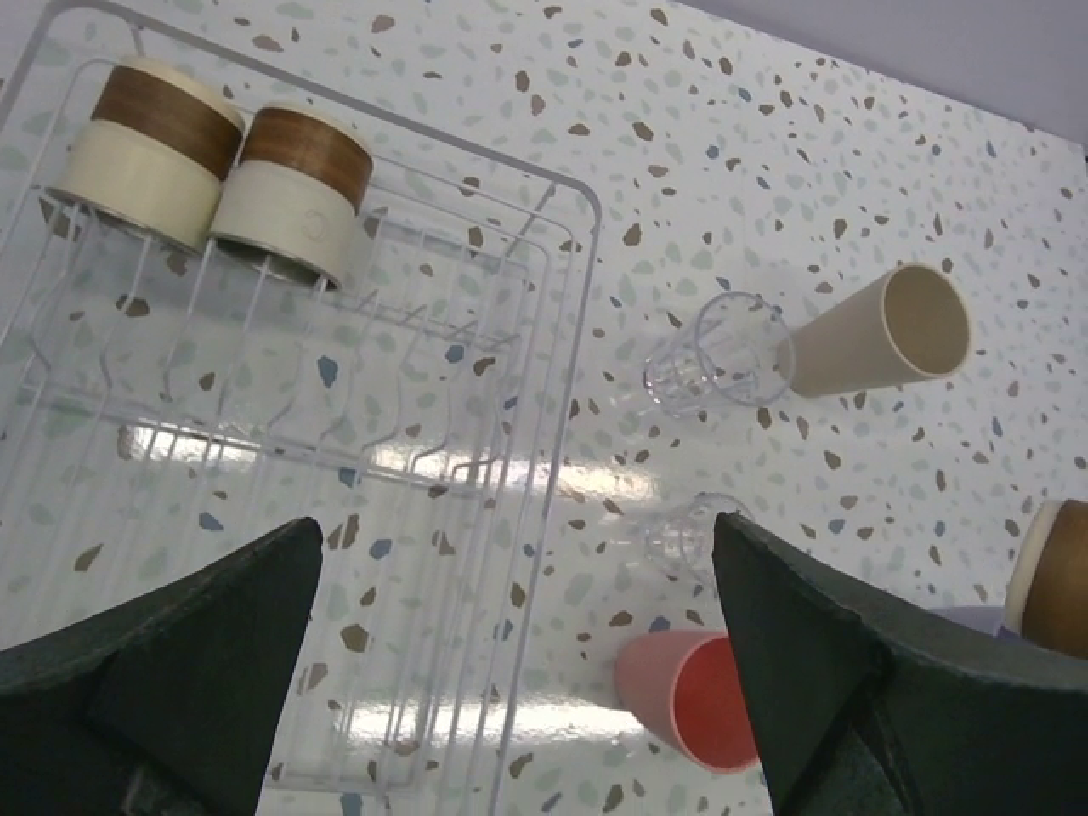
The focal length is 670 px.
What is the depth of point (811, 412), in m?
0.582
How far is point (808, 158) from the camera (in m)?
0.641
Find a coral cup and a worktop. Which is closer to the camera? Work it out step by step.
Coral cup: pixel (697, 697), depth ≈ 45.5 cm
Worktop: pixel (765, 136), depth ≈ 62.6 cm
Comparison: 45.5 < 62.6
Closer to the camera: coral cup
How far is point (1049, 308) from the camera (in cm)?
72.5
